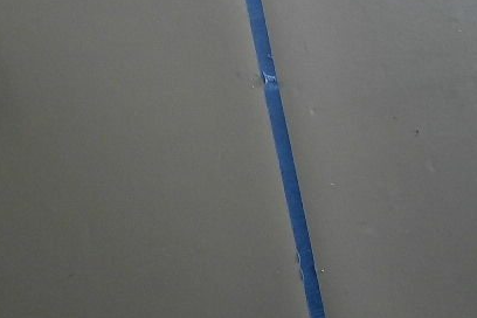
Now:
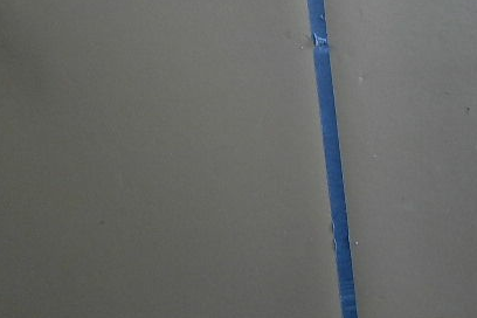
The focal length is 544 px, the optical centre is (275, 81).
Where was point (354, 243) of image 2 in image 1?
[321, 271]
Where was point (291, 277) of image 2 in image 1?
[262, 310]
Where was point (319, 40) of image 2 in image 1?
[268, 78]
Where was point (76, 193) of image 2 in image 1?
[44, 247]
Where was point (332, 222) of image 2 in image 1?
[297, 253]
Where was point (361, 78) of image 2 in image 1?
[312, 111]
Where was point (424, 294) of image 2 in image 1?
[393, 314]
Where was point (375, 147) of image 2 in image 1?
[332, 176]
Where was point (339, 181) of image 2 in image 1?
[300, 212]
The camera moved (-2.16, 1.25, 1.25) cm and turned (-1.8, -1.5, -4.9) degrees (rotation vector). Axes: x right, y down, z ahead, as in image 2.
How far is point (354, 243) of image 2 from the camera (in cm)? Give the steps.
In image 1: (321, 271)
Lens distortion: small
Corrected for the turn = (321, 271) rotated by (1.8, 1.5, 4.9) degrees = (319, 256)
Disparity in x = 319 - 354 = -35 px
Pixels from centre = 319 - 275 = 44 px
Depth = (focal length · move right - pixels from centre · move ahead) / disparity = (544 · (-2.16) - 44 · 1.25) / (-35) = (-1175.04 - 55) / (-35) = -1230.04 / (-35) = 35.1 cm
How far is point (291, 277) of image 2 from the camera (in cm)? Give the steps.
In image 1: (262, 310)
Lens distortion: small
Corrected for the turn = (262, 310) rotated by (1.8, 1.5, 4.9) degrees = (258, 289)
Disparity in x = 258 - 291 = -33 px
Pixels from centre = 258 - 275 = -17 px
Depth = (focal length · move right - pixels from centre · move ahead) / disparity = (544 · (-2.16) - (-17) · 1.25) / (-33) = (-1175.04 - (-21.25)) / (-33) = -1153.79 / (-33) = 35.0 cm
